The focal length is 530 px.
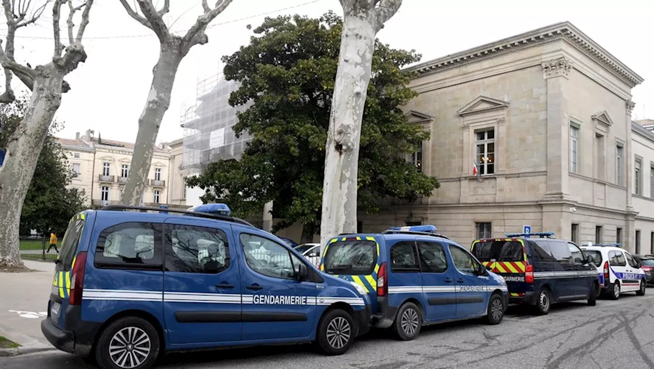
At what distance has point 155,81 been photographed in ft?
41.4

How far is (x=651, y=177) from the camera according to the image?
3183 centimetres

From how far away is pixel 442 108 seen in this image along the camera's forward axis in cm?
2625

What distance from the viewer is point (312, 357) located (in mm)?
7078

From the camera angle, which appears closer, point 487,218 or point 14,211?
point 14,211

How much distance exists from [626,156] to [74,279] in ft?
93.6

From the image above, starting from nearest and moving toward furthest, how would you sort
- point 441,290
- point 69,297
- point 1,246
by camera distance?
point 69,297
point 441,290
point 1,246

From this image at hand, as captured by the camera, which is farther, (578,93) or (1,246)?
(578,93)

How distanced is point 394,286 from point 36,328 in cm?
565

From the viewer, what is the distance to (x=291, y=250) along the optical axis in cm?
706

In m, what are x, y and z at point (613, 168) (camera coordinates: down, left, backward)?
(-0.82, -14.32, -26.33)

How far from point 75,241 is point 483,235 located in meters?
20.9

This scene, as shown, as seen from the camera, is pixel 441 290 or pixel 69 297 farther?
pixel 441 290

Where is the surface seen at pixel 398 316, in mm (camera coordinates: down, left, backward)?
(2077, -1131, -8312)

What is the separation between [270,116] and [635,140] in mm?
20936

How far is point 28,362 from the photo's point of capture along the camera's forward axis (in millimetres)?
6418

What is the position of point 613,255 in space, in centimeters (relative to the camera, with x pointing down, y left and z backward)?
(222, -894, -1647)

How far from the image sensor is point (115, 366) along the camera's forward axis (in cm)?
562

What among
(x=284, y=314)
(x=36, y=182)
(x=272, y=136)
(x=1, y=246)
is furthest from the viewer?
(x=36, y=182)

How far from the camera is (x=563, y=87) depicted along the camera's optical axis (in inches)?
861

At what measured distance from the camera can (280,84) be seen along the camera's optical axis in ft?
75.9

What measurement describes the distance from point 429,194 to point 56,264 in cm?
1972

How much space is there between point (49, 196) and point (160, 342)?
3745 cm
